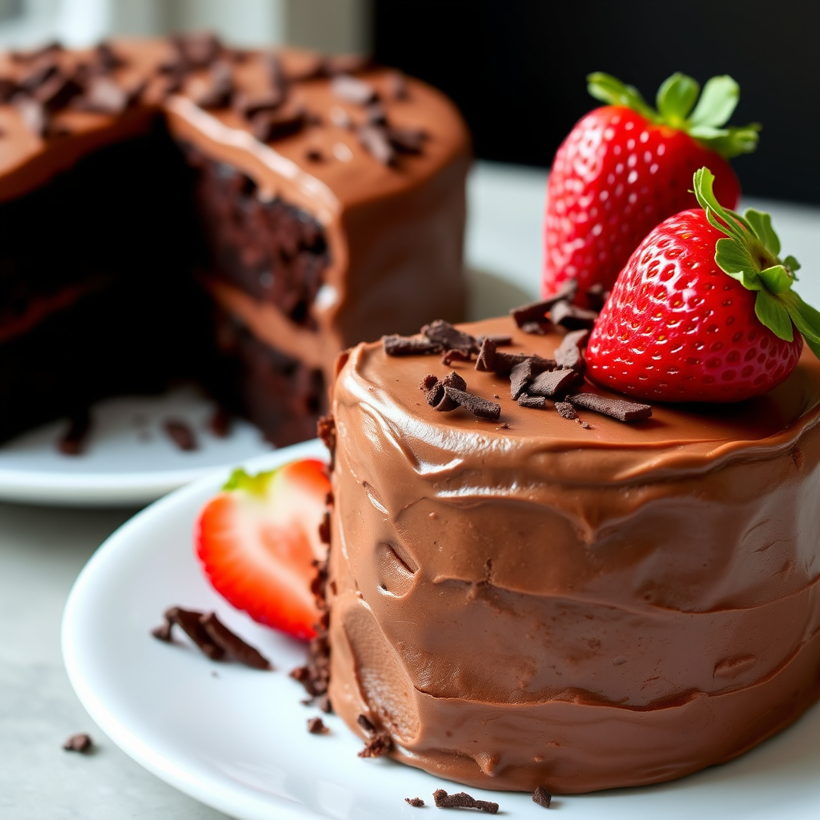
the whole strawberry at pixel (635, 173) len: 53 mm.
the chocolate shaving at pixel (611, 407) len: 14 mm.
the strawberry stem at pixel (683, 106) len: 34 mm.
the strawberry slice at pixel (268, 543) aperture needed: 30 mm.
